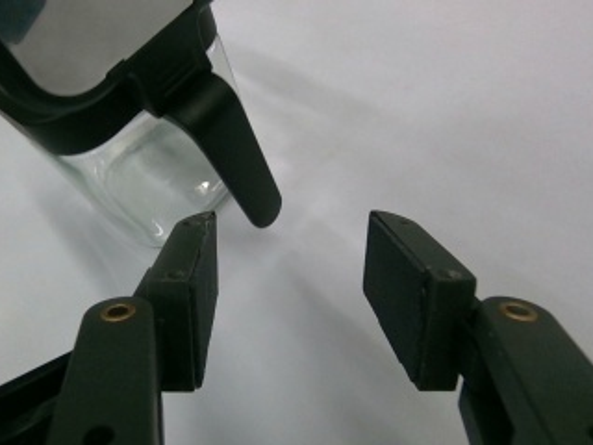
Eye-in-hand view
Say how much deeper the spot at [475, 175] sits than the spot at [152, 78]. Use cm. Tell me briefly. -> Around 6.8 centimetres, I think.
Which one is more in the foreground, the spot at [530, 243] or the spot at [232, 184]? Tell me briefly. -> I'd say the spot at [232, 184].
More than 33 centimetres between the camera and the spot at [219, 310]? (Y/N) -> N
Let me know the depth of the spot at [575, 199]. Use cm. Tell me briefly. -> The camera is 15.7 centimetres from the spot at [575, 199].
What's the camera's distance to the spot at [65, 364], in cm? Tell me briefly. -> 6.3 centimetres, roughly.
